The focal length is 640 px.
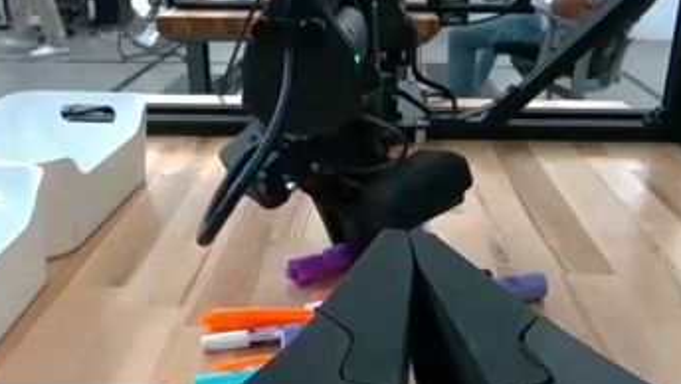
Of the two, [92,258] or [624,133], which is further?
[624,133]

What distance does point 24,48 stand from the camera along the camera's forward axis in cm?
454.7

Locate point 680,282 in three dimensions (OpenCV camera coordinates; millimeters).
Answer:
(248, 66, 464)

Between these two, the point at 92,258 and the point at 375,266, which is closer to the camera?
the point at 375,266

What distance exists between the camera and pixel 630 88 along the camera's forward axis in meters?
3.039

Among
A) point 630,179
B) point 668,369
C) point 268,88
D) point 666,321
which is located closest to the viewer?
point 268,88

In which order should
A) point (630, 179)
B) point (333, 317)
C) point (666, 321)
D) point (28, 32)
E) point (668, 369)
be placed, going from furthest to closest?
point (28, 32), point (630, 179), point (666, 321), point (668, 369), point (333, 317)

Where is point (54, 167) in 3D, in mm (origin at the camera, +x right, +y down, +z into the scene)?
(-206, -18, 466)

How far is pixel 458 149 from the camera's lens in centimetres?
72.6

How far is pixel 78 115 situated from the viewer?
647 millimetres

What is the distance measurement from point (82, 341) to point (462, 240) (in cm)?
29.0

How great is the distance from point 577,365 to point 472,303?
0.056 feet

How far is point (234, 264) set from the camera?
0.494 metres

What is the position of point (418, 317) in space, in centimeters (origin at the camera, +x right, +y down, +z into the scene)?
(1.1, 1.7, 8.7)

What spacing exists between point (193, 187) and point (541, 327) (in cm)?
57.9

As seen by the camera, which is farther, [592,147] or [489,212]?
[592,147]

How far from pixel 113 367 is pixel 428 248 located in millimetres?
335

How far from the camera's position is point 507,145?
0.733m

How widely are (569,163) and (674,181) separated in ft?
0.342

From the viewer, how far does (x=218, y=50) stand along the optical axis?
1878 millimetres

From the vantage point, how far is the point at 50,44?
15.241 ft

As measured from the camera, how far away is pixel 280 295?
1.486 ft

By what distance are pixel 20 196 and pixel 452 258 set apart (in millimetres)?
438
